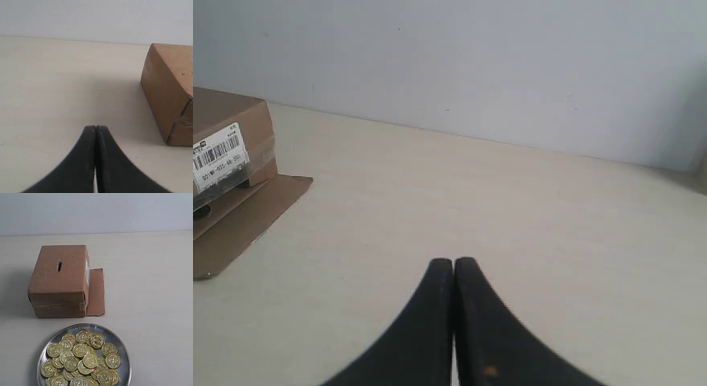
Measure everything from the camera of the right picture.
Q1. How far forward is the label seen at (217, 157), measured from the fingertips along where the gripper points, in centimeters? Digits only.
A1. 26.8

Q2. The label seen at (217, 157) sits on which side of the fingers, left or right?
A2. left

